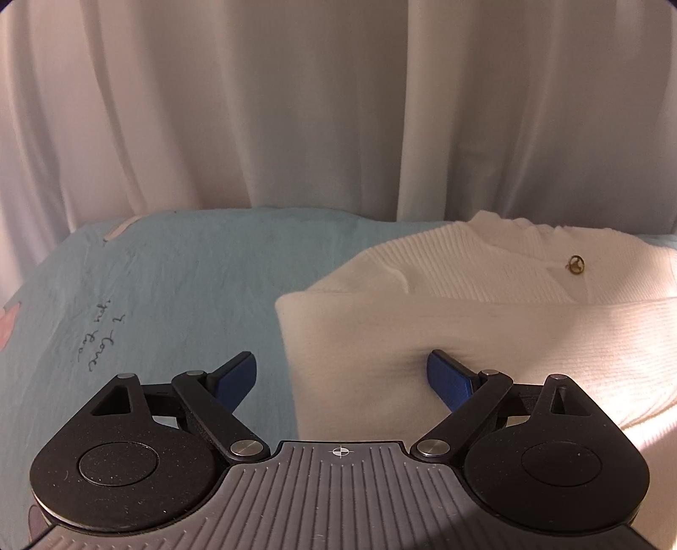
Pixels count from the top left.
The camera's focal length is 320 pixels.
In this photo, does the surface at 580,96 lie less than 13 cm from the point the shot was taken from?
no
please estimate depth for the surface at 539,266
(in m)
~0.214 m
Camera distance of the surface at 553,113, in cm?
~25.9 cm
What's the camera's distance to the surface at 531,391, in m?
~0.082 m
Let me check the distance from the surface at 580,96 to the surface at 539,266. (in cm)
~22.5 cm
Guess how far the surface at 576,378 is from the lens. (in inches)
~5.2 in
